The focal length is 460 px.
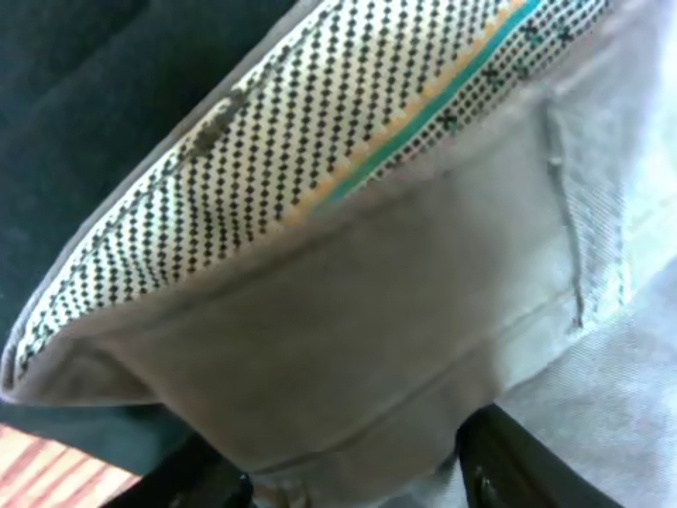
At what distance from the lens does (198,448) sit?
70 millimetres

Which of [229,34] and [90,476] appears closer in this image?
[229,34]

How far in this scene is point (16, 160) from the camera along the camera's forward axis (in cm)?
7.3

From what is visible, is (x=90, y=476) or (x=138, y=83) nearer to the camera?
(x=138, y=83)

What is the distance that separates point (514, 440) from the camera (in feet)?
0.230

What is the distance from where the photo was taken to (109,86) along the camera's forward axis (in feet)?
0.262

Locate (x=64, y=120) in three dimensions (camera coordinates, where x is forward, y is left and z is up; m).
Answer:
(0.073, 0.043, 0.021)

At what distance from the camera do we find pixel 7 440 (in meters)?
0.116

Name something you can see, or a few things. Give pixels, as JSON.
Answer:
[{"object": "shorts", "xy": [381, 325]}]

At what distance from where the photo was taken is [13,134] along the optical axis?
72 millimetres

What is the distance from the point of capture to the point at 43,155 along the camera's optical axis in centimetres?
7.3

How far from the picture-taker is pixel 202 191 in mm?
84

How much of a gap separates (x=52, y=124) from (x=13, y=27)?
20mm

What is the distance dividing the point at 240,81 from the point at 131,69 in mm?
19

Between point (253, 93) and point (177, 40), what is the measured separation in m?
0.016

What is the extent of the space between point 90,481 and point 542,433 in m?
0.118

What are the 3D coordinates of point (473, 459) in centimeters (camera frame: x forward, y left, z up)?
(8.5, -2.5, -3.9)
